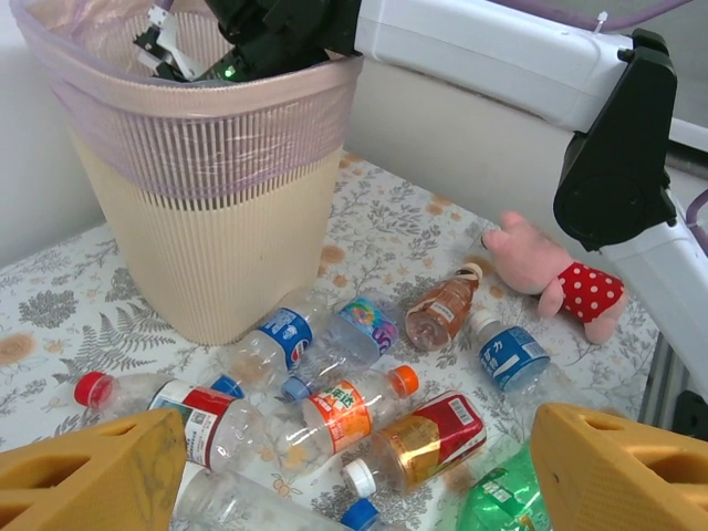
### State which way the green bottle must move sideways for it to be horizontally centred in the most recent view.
left

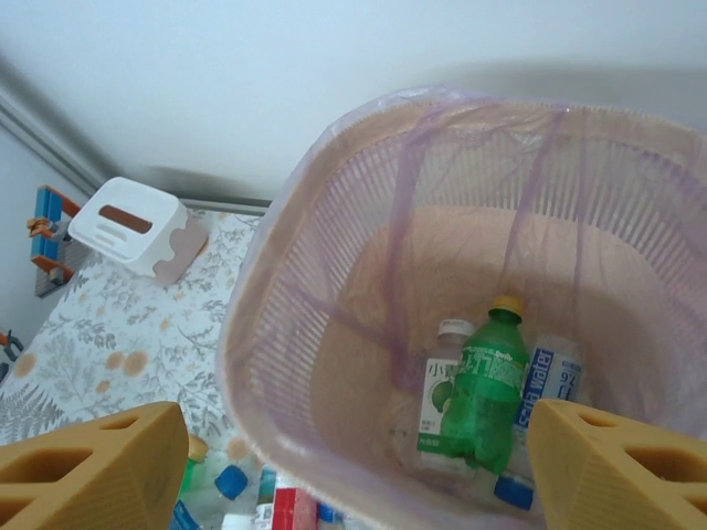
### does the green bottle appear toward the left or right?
right

